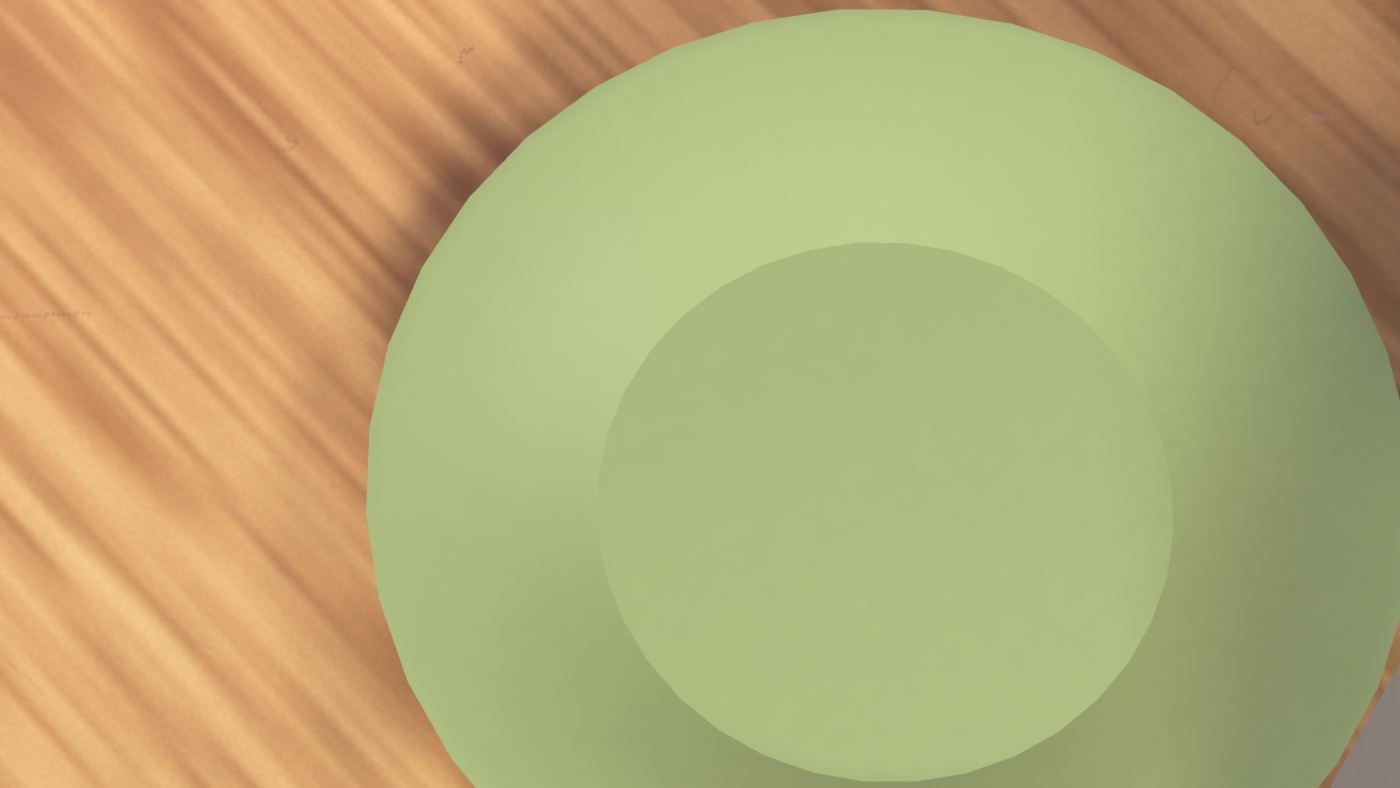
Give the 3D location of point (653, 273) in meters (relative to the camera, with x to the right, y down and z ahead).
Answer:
(-0.007, -0.019, 0.608)

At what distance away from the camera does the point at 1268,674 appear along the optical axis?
0.58 meters

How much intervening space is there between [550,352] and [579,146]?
1.34 inches

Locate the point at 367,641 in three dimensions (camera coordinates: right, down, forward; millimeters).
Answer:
(-52, 39, 592)

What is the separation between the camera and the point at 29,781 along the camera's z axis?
58.3 centimetres

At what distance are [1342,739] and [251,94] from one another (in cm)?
20.8

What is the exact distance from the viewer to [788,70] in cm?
61.3

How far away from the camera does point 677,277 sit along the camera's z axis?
0.61m

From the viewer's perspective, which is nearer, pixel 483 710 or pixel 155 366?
pixel 483 710

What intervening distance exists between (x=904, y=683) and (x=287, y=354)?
113mm

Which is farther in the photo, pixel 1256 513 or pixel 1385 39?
pixel 1385 39

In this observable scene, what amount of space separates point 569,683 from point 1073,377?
9.6 cm

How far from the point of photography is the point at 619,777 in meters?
0.57

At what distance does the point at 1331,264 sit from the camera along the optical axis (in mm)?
598

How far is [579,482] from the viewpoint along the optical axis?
0.60 metres

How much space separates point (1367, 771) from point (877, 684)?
19.3cm

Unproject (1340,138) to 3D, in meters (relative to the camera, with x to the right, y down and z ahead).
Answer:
(0.106, -0.042, 0.626)

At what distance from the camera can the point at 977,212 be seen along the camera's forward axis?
24.12 inches

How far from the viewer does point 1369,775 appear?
15.60 inches

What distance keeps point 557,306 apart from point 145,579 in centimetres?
7.8
